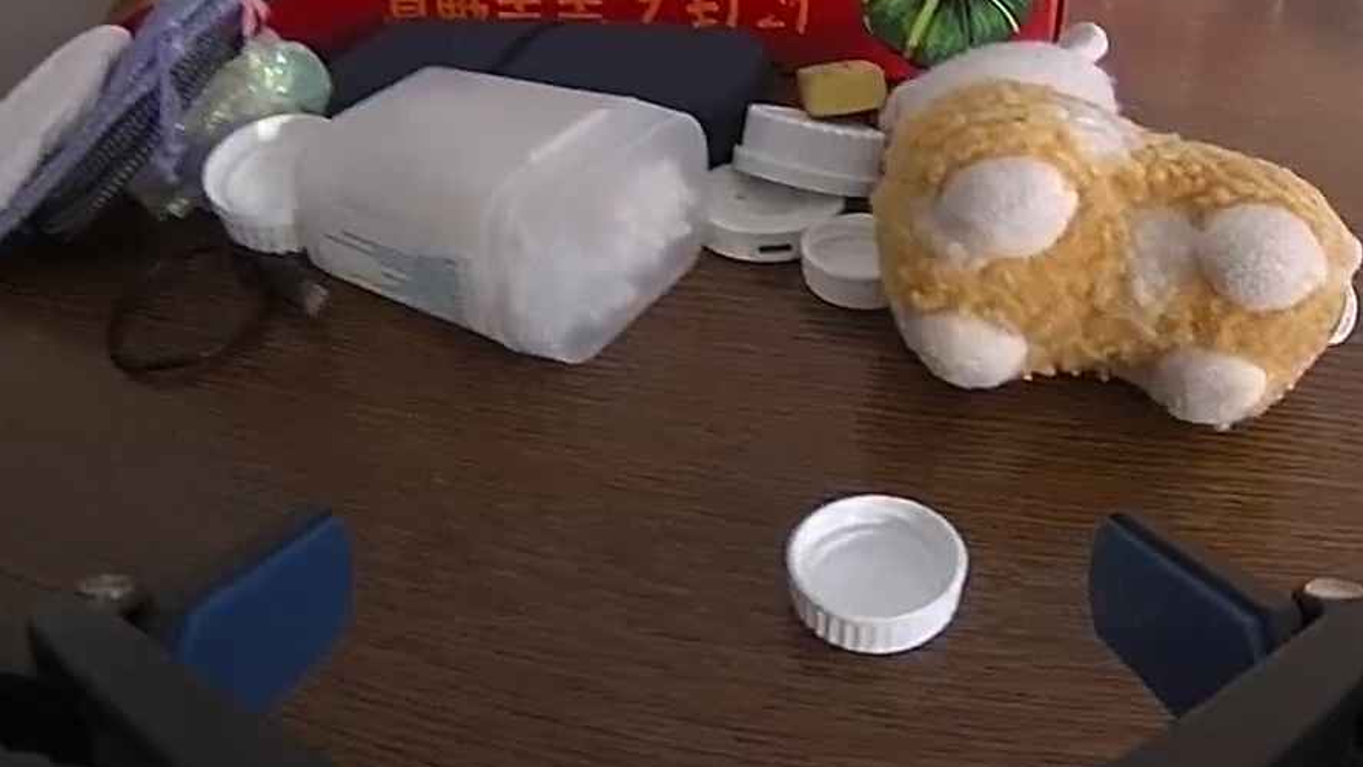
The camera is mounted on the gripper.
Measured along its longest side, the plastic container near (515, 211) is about 10.0 cm.
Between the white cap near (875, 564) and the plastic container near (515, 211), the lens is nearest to the white cap.
